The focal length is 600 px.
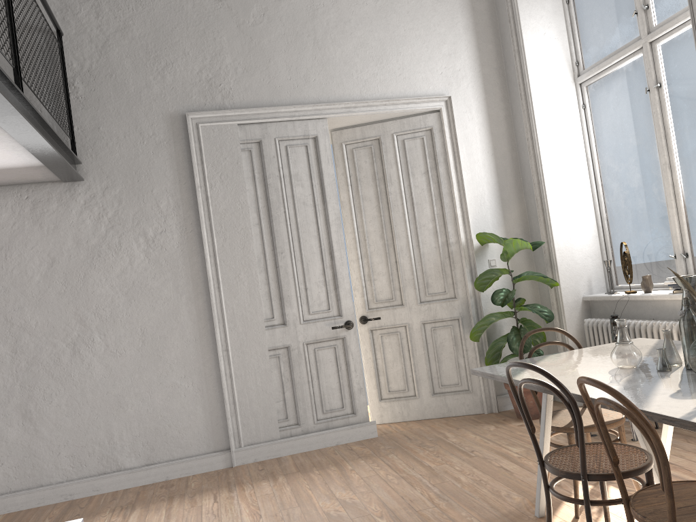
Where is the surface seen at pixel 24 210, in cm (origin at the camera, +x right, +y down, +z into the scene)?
(-251, -43, 469)

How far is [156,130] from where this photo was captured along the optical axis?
16.3ft

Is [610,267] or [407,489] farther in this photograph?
[610,267]

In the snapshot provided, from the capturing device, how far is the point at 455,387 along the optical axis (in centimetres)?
554

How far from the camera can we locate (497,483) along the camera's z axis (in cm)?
369

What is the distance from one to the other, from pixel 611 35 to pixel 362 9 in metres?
2.14

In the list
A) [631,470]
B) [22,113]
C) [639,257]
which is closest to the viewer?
[631,470]

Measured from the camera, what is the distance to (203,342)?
4.94 metres

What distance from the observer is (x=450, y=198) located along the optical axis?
5545 mm

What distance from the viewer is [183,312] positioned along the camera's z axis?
4914mm

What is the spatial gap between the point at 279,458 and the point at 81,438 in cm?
155

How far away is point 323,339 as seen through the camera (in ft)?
17.0

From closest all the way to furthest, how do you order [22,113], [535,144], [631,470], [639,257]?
[631,470]
[22,113]
[639,257]
[535,144]

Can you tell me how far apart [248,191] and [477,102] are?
2.31 meters

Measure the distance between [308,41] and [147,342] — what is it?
2915 mm

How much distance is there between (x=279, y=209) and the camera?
5170 millimetres

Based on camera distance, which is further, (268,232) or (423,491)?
(268,232)

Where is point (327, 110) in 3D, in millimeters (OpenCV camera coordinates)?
(-182, -1370, 5300)

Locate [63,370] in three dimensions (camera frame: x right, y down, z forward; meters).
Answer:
(-2.21, 0.81, 4.68)

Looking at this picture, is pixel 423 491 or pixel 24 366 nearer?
pixel 423 491

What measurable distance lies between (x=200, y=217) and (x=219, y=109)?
944 mm

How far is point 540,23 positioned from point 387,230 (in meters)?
2.32

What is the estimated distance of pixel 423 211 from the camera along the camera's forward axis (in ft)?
18.4
